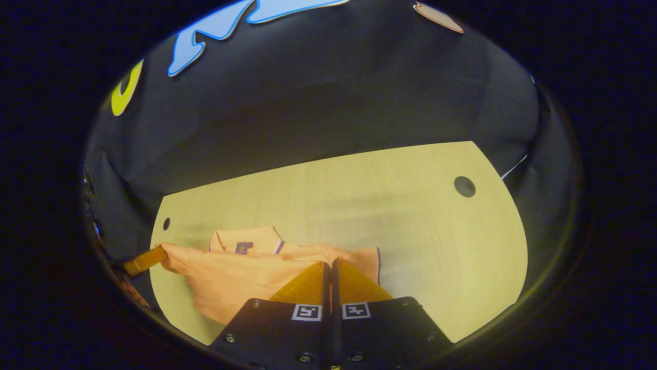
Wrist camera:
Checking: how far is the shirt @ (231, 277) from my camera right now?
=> 0.225 metres
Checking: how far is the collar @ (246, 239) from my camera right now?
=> 0.295 metres
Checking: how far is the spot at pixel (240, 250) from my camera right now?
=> 0.281 metres
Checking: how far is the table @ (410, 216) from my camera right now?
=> 0.274 metres
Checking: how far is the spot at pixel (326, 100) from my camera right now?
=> 0.285 metres
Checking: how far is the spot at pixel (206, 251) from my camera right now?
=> 0.271 metres
